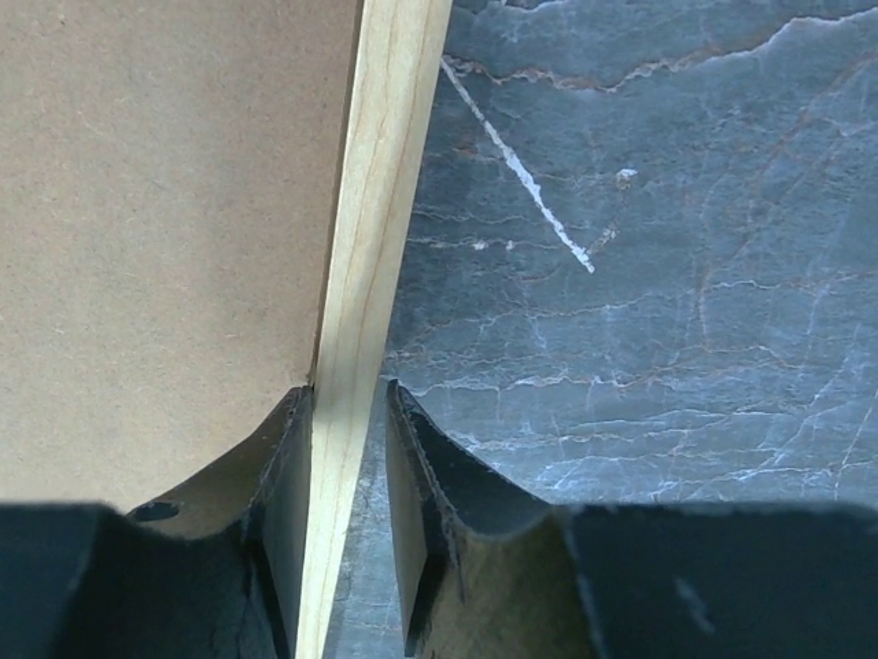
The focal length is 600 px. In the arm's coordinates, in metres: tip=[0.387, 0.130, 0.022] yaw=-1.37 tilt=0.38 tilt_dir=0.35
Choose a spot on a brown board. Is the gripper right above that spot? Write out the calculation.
Brown board: pixel (56, 177)
Spot straight below the gripper: (349, 387)
Offset right in the picture: about -0.067 m
Offset up in the picture: about 0.053 m
Picture right, in the arm's axes = (cos(yaw), sin(yaw)) = (cos(-1.37), sin(-1.37)) = (0.199, -0.980)
Picture up, in the arm's axes = (-sin(yaw), cos(yaw)) = (0.980, 0.199)
Move = offset right * picture right + offset up * picture up = -0.067 * (0.199, -0.980) + 0.053 * (0.980, 0.199) = (0.039, 0.076) m
Goal = tip + move = (0.387, 0.130) + (0.039, 0.076) = (0.426, 0.206) m
Distance to move = sqrt(0.039^2 + 0.076^2) = 0.085 m
Lined up (within 0.02 m)? 0.085 >= 0.02, so no
